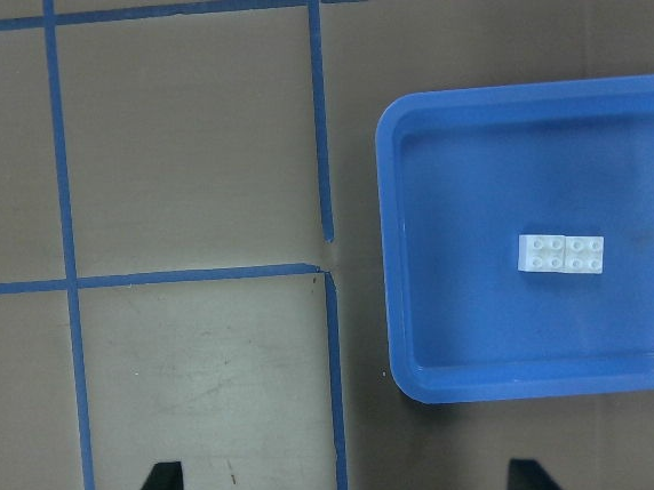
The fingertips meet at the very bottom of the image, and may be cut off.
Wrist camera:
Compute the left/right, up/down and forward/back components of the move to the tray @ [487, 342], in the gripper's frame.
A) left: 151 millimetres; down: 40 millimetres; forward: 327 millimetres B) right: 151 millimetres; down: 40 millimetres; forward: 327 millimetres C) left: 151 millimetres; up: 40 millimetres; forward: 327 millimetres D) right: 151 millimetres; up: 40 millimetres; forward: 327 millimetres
B
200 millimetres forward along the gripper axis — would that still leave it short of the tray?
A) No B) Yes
B
